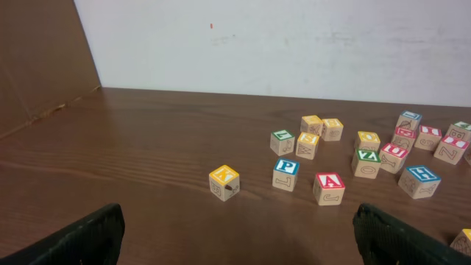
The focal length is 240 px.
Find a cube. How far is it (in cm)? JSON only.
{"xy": [287, 166], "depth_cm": 33.1}
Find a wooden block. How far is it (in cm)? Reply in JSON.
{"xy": [282, 140], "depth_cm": 38.7}
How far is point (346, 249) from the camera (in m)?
0.256
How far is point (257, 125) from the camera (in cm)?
49.0
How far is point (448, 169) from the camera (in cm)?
36.2
